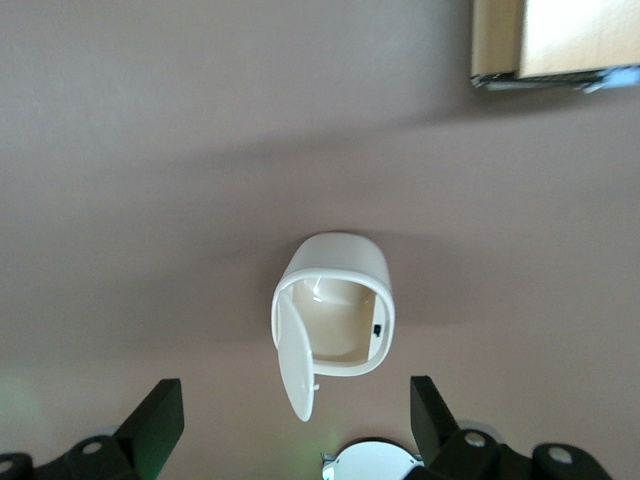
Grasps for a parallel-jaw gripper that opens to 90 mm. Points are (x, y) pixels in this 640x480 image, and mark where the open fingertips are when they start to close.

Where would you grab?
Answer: [[261, 290], [316, 289]]

